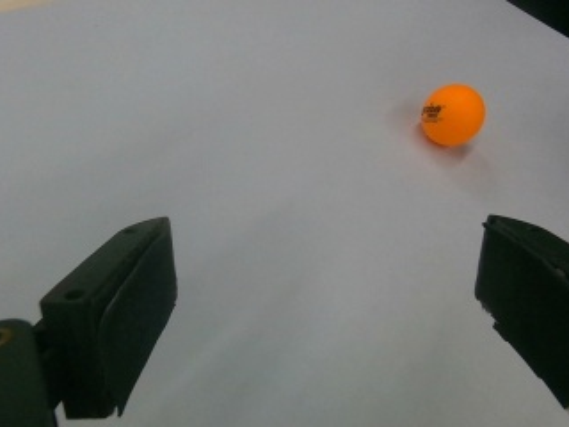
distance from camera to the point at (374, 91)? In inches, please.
The camera is separated from the point at (374, 91) by 11.2 in.
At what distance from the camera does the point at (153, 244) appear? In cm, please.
The point at (153, 244) sits 7.6 cm from the camera.
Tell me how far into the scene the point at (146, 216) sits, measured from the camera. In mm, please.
The point at (146, 216) sits 191 mm from the camera.
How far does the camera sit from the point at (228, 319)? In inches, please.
The depth of the point at (228, 319) is 6.8 in.
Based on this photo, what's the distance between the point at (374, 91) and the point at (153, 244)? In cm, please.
Going straight from the point at (374, 91) to the point at (153, 244) covers 24.9 cm.
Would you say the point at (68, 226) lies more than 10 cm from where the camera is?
yes
